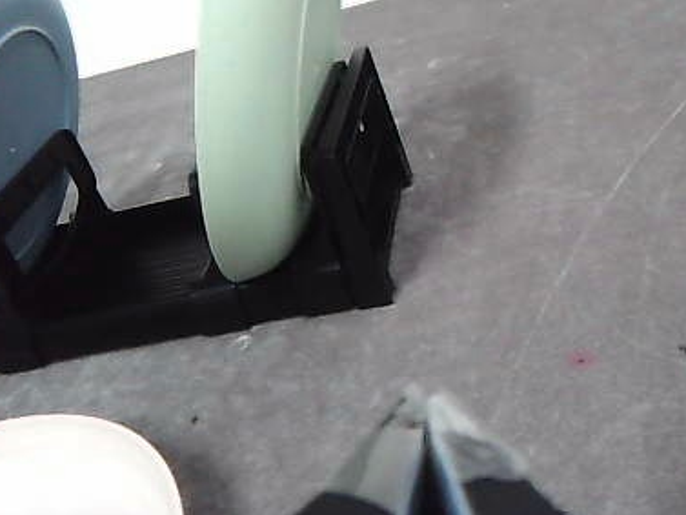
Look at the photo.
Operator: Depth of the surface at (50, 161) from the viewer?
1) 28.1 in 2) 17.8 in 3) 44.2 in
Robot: 2) 17.8 in
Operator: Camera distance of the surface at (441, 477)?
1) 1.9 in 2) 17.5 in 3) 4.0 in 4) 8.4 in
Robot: 3) 4.0 in
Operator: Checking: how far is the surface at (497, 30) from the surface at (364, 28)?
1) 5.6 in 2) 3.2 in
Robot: 1) 5.6 in
